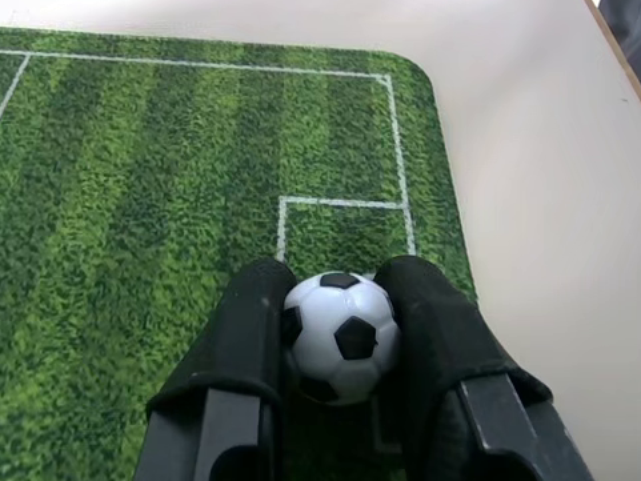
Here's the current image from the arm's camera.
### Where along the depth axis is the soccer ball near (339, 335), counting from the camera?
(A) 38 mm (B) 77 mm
B

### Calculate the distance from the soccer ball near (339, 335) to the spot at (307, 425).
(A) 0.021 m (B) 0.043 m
A

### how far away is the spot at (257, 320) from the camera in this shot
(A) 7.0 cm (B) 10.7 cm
A

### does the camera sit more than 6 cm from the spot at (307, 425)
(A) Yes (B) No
A

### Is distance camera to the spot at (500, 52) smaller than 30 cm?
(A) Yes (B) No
A

